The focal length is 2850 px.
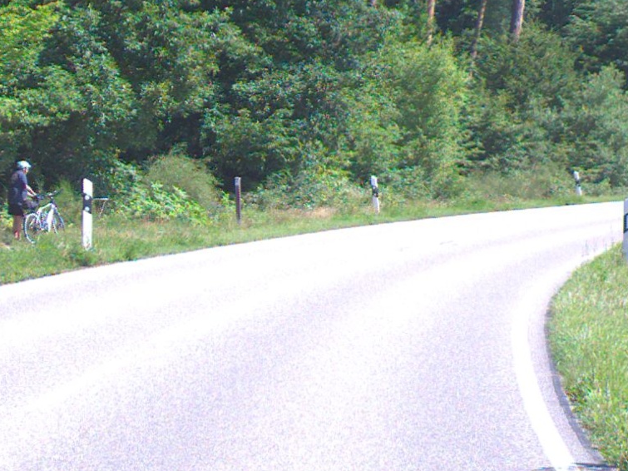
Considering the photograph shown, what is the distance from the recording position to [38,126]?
65.2 meters

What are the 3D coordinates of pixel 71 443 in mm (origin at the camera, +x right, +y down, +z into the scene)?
(-1269, 1076, 14891)

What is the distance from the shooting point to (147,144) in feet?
233

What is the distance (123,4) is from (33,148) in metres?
5.96

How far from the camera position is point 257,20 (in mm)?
71192

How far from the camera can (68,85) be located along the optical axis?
6513cm

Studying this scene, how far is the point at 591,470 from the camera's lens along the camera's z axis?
14.1 m

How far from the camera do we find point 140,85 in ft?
217

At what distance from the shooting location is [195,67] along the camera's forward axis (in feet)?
227

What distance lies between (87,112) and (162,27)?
470cm

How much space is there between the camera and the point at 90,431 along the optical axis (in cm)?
1542

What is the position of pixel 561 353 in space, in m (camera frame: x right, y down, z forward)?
(1.92, 0.91, 22.21)

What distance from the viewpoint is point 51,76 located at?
219 feet

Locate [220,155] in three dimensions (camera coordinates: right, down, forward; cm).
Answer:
(-248, -212, 7598)

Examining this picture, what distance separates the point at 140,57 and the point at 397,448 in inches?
2053
